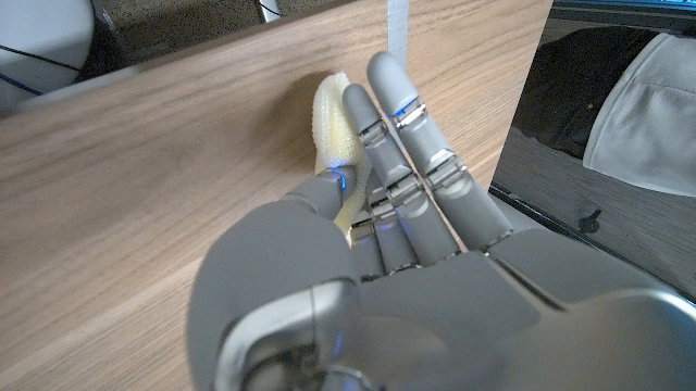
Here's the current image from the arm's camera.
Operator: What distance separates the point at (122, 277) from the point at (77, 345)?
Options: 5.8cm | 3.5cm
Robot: 5.8cm
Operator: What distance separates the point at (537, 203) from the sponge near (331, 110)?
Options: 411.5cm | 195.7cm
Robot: 195.7cm
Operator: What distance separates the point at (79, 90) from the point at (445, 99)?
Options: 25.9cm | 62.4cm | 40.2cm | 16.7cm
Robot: 25.9cm
